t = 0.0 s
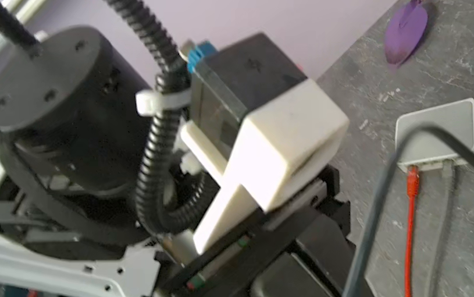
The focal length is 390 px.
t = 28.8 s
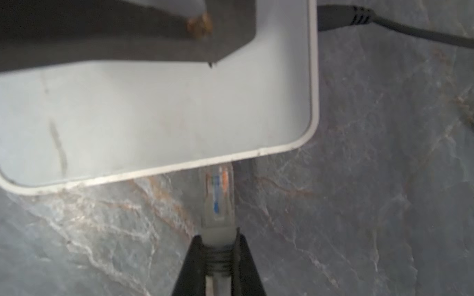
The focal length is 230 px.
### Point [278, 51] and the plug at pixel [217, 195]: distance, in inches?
about 2.0in

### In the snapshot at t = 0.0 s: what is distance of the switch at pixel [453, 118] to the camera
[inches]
about 16.4in

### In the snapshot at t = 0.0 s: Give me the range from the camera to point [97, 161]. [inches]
about 7.7in

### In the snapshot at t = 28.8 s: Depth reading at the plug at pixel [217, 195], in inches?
about 3.4in

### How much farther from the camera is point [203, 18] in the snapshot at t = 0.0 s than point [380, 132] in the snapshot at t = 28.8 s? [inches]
21.0in

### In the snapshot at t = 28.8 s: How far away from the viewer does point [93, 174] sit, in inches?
about 2.9in

